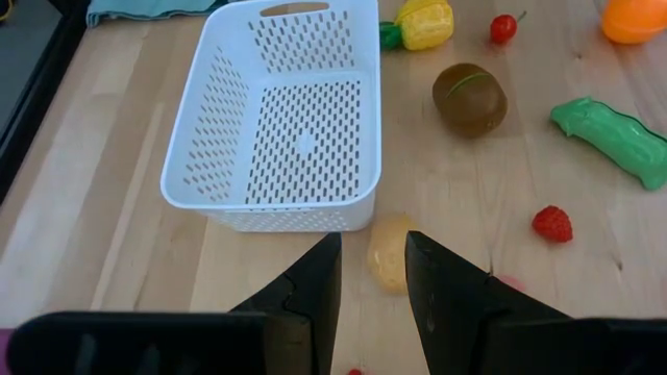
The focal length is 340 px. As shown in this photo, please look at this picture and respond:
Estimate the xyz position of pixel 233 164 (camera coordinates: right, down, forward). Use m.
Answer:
(-0.092, -0.024, 0.304)

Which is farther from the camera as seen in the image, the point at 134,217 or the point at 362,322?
the point at 134,217

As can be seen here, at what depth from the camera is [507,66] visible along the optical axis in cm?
31.9

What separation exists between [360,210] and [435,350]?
142mm

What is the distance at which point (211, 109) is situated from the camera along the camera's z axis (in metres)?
0.278

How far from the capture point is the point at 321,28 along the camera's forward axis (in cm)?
30.1

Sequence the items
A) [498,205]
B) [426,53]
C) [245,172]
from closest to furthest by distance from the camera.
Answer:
[498,205] < [245,172] < [426,53]

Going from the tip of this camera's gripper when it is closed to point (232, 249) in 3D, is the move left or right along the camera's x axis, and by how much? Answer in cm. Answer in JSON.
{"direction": "left", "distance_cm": 9.7}

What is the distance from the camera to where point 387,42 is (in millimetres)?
340

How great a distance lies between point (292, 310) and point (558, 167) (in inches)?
11.15

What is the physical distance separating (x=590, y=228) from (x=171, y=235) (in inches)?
13.26

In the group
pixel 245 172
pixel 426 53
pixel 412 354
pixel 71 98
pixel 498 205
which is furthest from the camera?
pixel 71 98

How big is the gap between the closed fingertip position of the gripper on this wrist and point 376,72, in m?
0.161

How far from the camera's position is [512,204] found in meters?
0.263

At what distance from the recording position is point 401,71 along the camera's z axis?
33.6 cm

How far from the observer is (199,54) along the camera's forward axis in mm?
271

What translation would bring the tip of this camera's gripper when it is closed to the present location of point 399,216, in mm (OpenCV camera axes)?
(37, 0, 142)

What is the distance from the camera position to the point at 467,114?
0.267 meters

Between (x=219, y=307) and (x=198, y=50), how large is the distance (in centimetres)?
20.6

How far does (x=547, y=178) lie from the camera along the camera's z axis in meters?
0.267

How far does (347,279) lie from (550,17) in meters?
0.328

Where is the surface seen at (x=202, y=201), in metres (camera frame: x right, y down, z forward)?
(-0.100, 0.008, 0.253)

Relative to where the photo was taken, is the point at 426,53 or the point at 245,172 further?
the point at 426,53

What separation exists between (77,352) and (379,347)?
0.226 m

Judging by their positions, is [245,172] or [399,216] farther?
[245,172]

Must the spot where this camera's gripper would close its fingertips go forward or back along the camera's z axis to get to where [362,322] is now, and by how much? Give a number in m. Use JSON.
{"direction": "forward", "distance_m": 0.134}

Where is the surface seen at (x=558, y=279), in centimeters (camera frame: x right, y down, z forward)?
(15.5, 6.2, 23.5)
